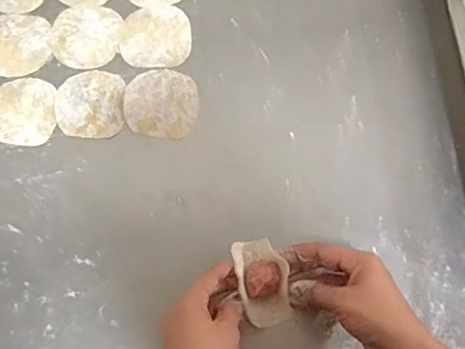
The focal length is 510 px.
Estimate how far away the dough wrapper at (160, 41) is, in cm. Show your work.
Opposite edges: (121, 37), (192, 37)
Physical size ~ 8.0 cm
Size in pixels = 192 - 121 = 71 px
Depth = focal length * physical size / size in pixels = 510 * 8.0 / 71 = 57.5 cm
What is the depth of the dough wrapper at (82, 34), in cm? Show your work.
Opposite edges: (50, 38), (120, 38)
Physical size ~ 7.9 cm
Size in pixels = 120 - 50 = 70 px
Depth = focal length * physical size / size in pixels = 510 * 7.9 / 70 = 57.6 cm
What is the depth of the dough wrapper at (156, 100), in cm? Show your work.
Opposite edges: (122, 105), (200, 105)
Physical size ~ 8.3 cm
Size in pixels = 200 - 122 = 78 px
Depth = focal length * physical size / size in pixels = 510 * 8.3 / 78 = 54.3 cm
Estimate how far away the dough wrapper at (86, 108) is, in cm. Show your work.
Opposite edges: (55, 104), (122, 104)
Physical size ~ 7.3 cm
Size in pixels = 122 - 55 = 67 px
Depth = focal length * physical size / size in pixels = 510 * 7.3 / 67 = 55.6 cm
